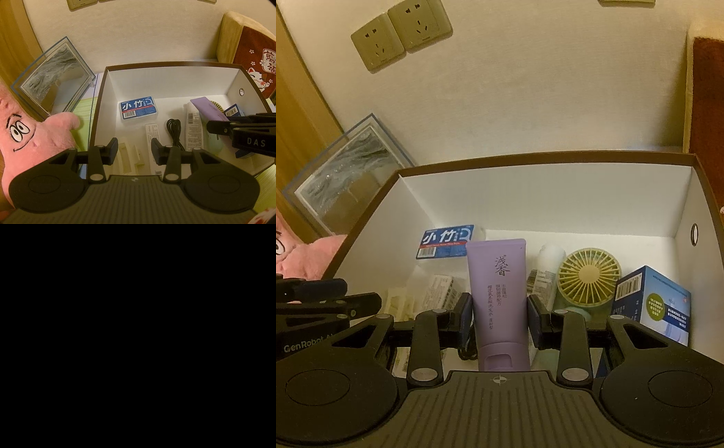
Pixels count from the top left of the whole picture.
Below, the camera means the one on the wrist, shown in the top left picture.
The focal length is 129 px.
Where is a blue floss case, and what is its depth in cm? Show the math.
Pixel: (139, 109)
Edges: (121, 111), (154, 104)
Size in pixels = √((154 − 121)² + (111 − 104)²) = 34 px
Real size ≈ 7.6 cm
Distance from the camera = focal length × real size ÷ size in pixels = 129 × 7.6 ÷ 34 = 28.8 cm
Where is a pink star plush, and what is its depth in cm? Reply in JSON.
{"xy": [34, 134], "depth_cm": 15.3}
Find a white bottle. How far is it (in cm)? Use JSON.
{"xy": [194, 127], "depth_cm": 26.3}
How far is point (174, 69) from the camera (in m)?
0.256
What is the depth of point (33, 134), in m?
0.154
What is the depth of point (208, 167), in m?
0.062
